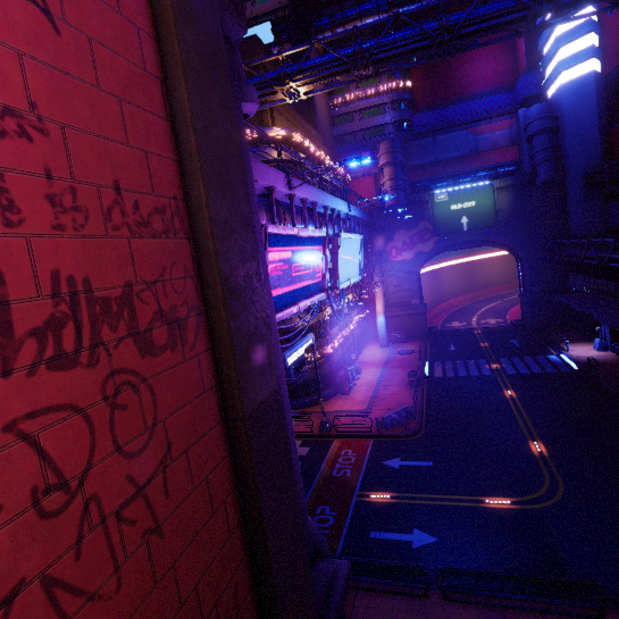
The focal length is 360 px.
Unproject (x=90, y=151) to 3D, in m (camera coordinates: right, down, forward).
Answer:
(-2.09, -1.53, 3.53)

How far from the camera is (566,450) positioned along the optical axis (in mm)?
20043

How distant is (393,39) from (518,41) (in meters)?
39.2

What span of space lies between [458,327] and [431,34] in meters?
39.2

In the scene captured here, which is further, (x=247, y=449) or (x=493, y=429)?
(x=493, y=429)

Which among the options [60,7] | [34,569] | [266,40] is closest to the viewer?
[34,569]

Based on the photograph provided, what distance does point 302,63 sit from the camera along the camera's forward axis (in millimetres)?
22127

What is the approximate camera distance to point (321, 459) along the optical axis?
77.4 ft

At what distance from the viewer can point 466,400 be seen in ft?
92.5

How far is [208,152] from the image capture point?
483 centimetres

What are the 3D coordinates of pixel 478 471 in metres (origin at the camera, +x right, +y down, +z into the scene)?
(9.19, 8.69, 19.63)

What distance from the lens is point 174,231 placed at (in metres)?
4.56

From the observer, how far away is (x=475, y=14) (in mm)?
18741

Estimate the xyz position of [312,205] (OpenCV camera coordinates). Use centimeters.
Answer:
(21, -511, 1736)

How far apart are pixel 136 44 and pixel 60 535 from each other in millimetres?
4997

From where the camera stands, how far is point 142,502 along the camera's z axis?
381cm

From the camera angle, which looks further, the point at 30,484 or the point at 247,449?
the point at 247,449

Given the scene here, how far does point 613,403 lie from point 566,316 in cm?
2125

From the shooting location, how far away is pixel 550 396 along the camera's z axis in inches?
1039

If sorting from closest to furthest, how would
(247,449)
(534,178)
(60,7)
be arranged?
(60,7), (247,449), (534,178)

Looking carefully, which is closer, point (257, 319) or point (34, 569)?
point (34, 569)

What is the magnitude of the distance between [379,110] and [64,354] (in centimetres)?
6114

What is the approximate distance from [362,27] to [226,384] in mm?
24184
